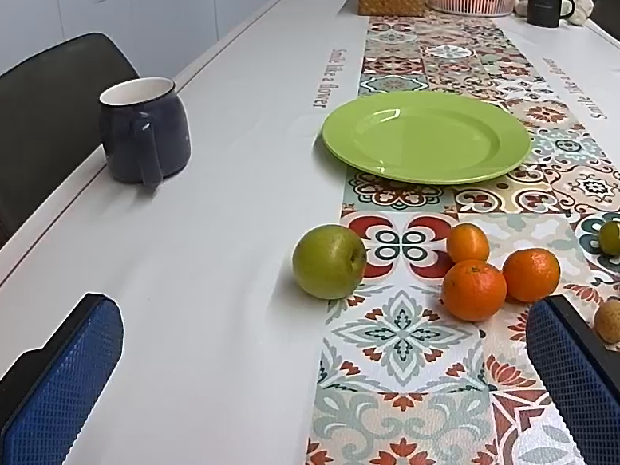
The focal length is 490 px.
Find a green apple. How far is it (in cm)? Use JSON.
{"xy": [331, 252], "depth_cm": 30.4}
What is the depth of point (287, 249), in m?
0.37
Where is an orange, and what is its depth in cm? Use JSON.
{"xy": [473, 288], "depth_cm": 28.7}
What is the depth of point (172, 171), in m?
0.47
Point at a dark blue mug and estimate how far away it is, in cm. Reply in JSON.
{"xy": [140, 112], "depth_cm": 42.9}
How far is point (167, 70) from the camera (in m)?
1.76
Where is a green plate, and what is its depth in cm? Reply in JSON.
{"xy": [407, 137], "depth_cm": 52.7}
